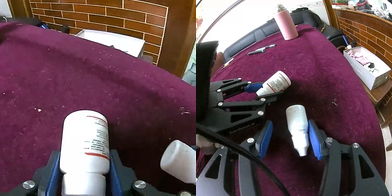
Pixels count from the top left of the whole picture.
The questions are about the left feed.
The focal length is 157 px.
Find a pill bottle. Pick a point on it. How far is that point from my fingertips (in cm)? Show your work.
Where the fingertips would meet: at (81, 157), depth ≈ 13.1 cm
Pill bottle: at (85, 144), depth ≈ 9.9 cm
Forward = object depth - fingertip depth = 9.9 - 13.1 = -3.2 cm
Right of the fingertips ≈ 0.2 cm
Down from the fingertips ≈ -1.6 cm
Total distance = √(forward² + right² + down²) = √((-3.2)² + 0.2² + (-1.6)²) = 3.6 cm
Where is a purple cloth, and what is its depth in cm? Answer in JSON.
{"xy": [56, 75], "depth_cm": 19.2}
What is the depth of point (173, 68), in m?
0.663
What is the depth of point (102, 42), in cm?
62.8
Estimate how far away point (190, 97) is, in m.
0.148
